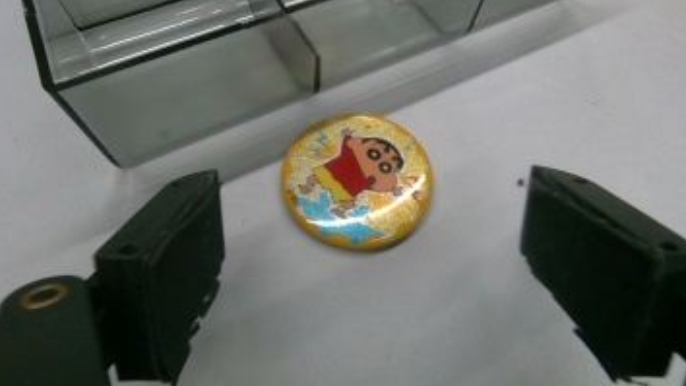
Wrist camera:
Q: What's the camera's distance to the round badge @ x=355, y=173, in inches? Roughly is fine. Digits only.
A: 5
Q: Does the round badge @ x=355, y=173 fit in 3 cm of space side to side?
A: no
